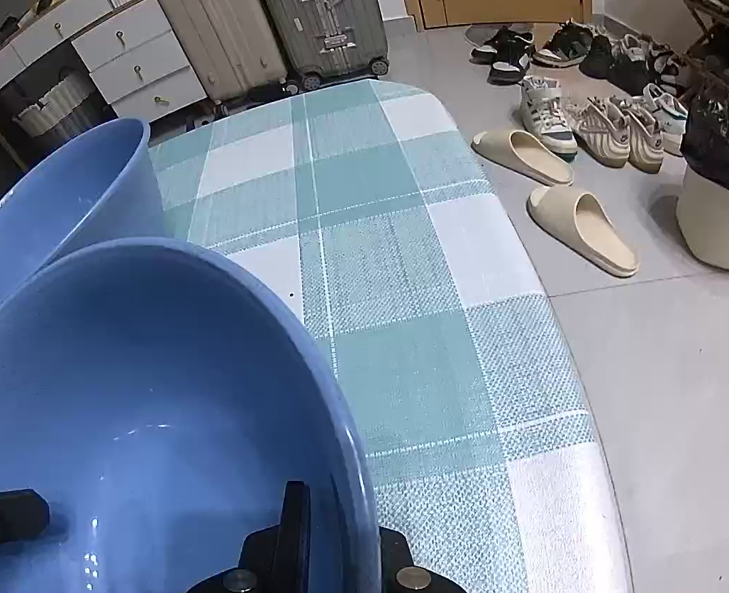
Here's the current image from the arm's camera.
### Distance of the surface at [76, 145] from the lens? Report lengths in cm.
24 cm

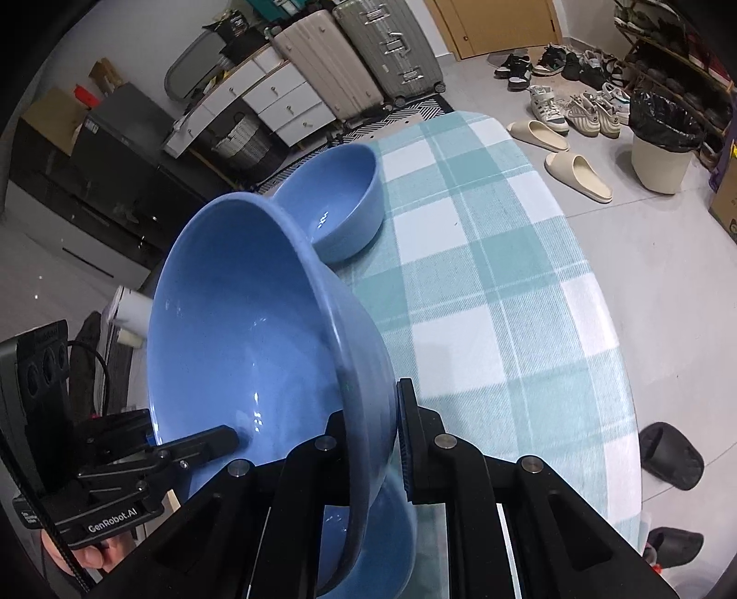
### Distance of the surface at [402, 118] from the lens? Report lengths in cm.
119 cm

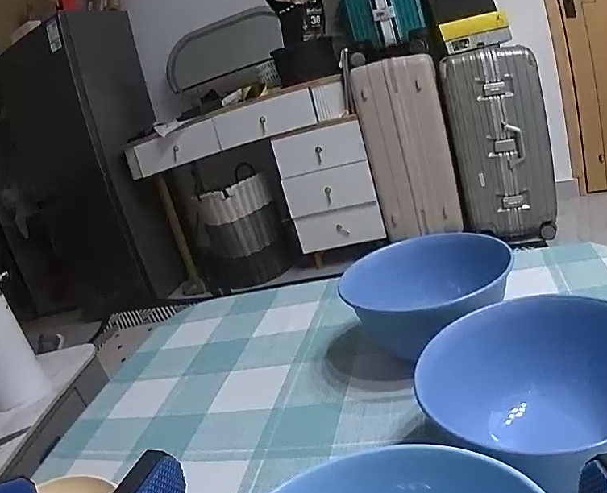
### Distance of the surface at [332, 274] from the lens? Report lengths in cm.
193 cm

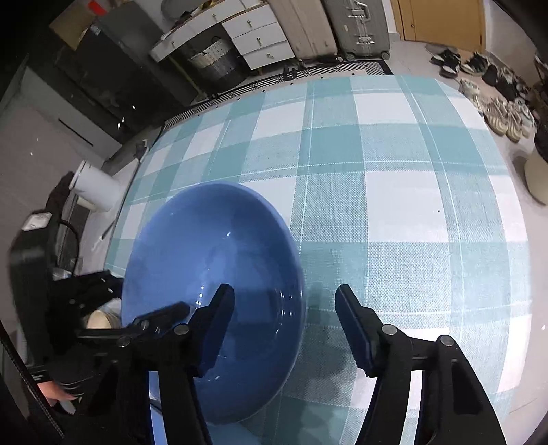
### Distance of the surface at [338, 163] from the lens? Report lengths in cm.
22 cm

